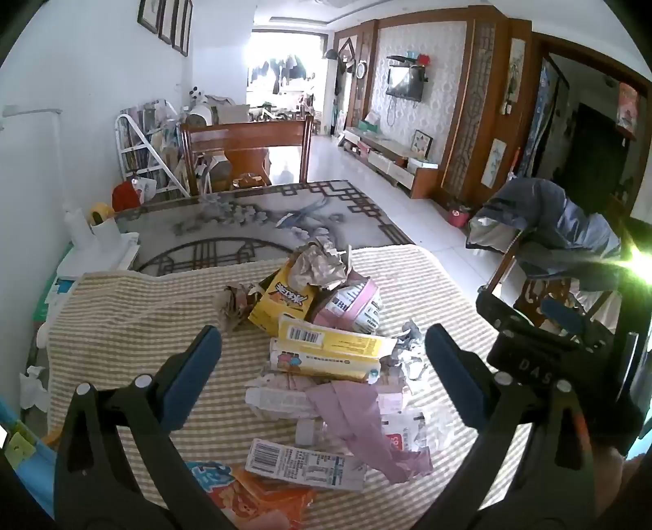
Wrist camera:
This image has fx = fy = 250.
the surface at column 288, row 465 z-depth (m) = 0.16
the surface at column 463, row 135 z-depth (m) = 2.02
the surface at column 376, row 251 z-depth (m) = 0.51
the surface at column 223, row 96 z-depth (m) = 2.75
